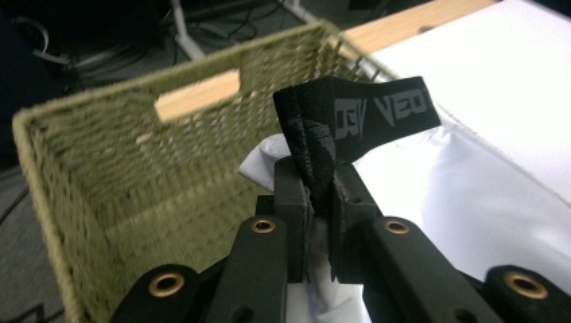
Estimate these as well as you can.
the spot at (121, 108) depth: 22.8 centimetres
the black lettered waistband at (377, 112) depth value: 10.7 centimetres
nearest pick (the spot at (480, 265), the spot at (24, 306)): The spot at (480, 265)
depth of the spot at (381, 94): 10.8 centimetres
